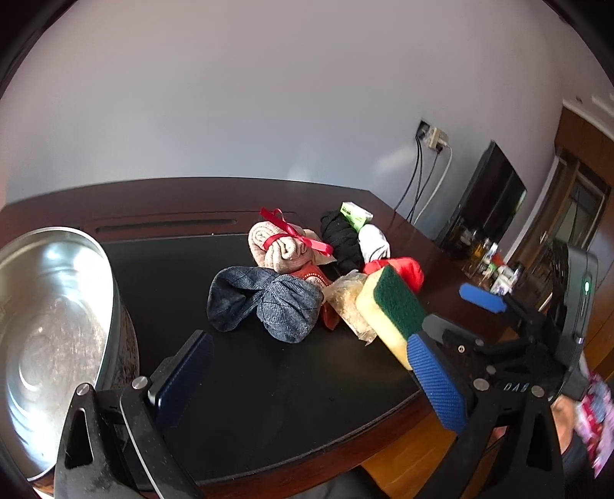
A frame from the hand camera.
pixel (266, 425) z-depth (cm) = 14.4
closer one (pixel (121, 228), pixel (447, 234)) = pixel (121, 228)
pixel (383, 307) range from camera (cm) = 19.5
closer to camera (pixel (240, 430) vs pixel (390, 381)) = pixel (240, 430)
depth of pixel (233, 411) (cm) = 14.5
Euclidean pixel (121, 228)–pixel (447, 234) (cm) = 97.0
